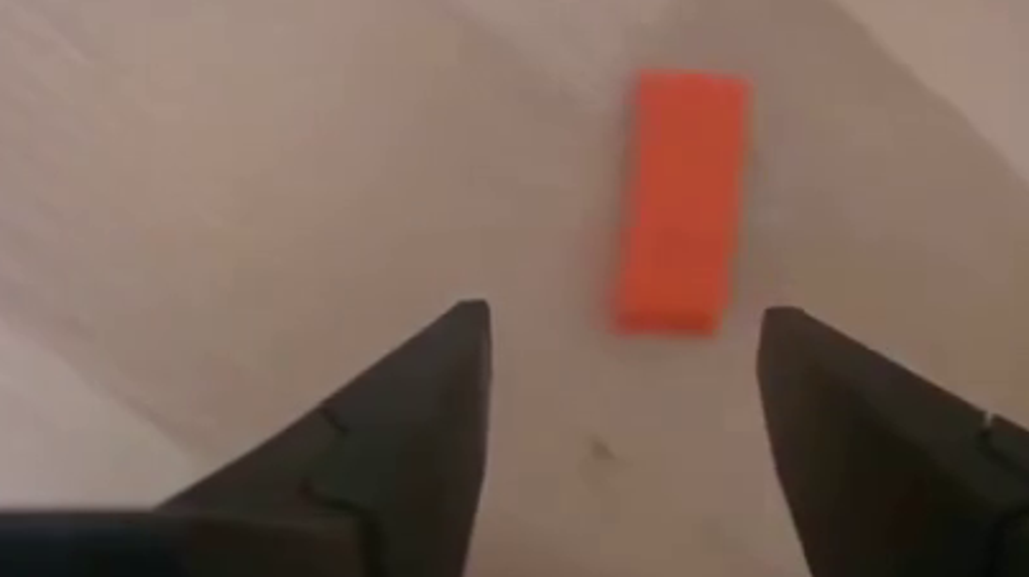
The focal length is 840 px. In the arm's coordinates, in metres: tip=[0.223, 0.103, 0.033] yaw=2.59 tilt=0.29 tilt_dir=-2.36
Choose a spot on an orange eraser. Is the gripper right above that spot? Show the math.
Orange eraser: pixel (680, 202)
Spot straight below the gripper: (594, 276)
Offset right in the picture: about 0.016 m
Offset up in the picture: about 0.014 m
Picture right, in the arm's axes = (cos(yaw), sin(yaw)) = (cos(2.59), sin(2.59)) = (-0.852, 0.524)
Picture up, in the arm's axes = (-sin(yaw), cos(yaw)) = (-0.524, -0.852)
Move = offset right * picture right + offset up * picture up = 0.016 * (-0.852, 0.524) + 0.014 * (-0.524, -0.852) = (-0.021, -0.004) m
New position = tip + move = (0.223, 0.103) + (-0.021, -0.004) = (0.202, 0.099) m
Distance to move = sqrt((-0.021)^2 + (-0.004)^2) = 0.021 m
Lined up (within 0.02 m)? 0.021 >= 0.02, so no
